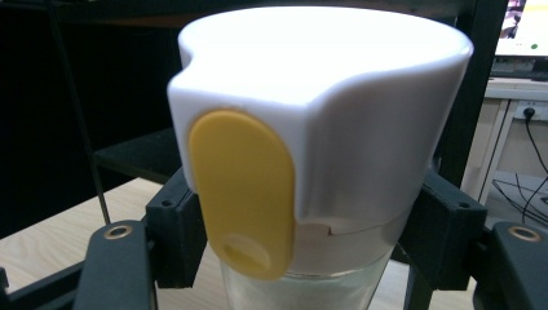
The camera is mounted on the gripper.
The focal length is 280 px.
(1) I want to know how far the spot at pixel <137, 215> is from the camera. I need it in centimetres. No need to be exact. Return JSON.
Solution: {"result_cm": 51}
(2) Which sits in front relative to the camera, the spot at pixel <154, 237> or the spot at pixel <17, 142>? Return JSON.
Solution: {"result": "spot at pixel <154, 237>"}
(3) What's the depth to the spot at pixel <520, 164>? I need it in centimetres. No need to be exact. Return JSON.
Solution: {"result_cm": 121}
(4) How far does the spot at pixel <31, 246> lie from the point of view of this shot? I need it in centimetres. No need to be exact. Return JSON.
Solution: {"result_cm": 43}
(5) distance camera the spot at pixel <419, 292>
I need it in centimetres. No need to be exact. Return JSON.
Solution: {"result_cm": 19}
